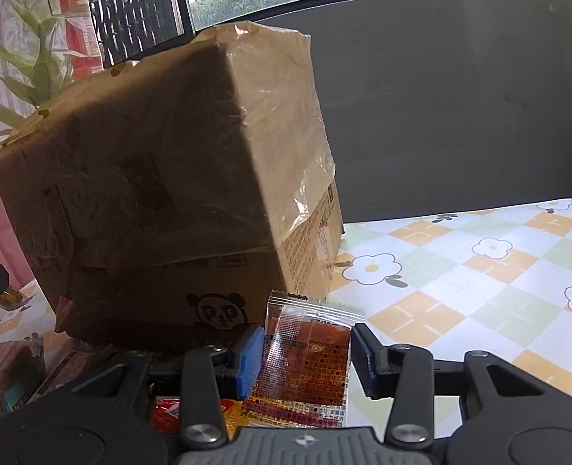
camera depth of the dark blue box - dark blue box not visible
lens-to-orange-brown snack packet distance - 128 millimeters
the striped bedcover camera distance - no striped bedcover in view
